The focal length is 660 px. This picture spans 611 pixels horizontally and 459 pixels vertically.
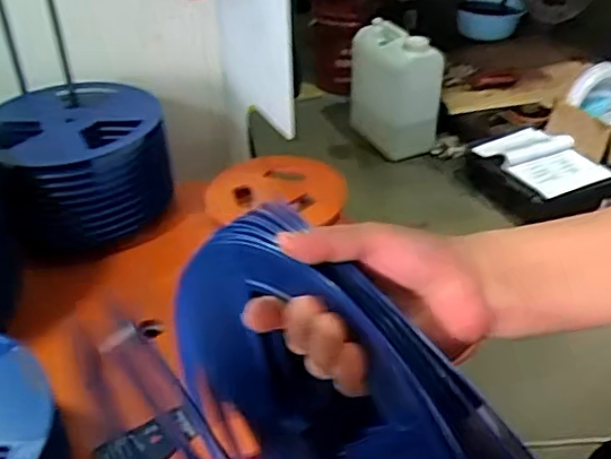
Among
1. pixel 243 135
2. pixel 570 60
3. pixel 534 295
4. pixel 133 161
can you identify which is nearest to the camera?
pixel 534 295

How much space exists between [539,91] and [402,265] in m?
2.01

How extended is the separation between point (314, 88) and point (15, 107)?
54.68 inches

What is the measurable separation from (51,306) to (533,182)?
1.36 m

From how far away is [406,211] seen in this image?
2010mm

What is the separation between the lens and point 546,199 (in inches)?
74.12

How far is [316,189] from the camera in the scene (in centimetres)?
127.3

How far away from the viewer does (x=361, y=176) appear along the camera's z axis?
6.692 ft

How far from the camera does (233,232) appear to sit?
0.42m

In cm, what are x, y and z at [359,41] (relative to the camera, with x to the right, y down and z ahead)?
(17.8, -61.4, 212.9)

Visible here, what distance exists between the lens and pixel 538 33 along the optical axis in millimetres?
2446

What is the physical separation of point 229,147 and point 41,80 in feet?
1.40

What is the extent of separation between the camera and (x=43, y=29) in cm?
121.8

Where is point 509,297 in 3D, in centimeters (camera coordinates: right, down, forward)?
(11.2, 3.8, 36.1)

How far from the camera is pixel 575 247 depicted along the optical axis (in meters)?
0.36

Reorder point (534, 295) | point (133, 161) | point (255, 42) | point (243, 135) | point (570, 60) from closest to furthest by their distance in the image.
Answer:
point (534, 295) → point (133, 161) → point (255, 42) → point (243, 135) → point (570, 60)

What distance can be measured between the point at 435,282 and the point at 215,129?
1.17 m

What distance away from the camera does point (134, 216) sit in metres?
1.17

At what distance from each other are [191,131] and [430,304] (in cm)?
118.8

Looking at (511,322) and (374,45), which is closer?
(511,322)

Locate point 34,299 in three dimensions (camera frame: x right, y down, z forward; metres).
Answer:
(-0.443, 0.113, 1.113)

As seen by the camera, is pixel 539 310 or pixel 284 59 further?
pixel 284 59
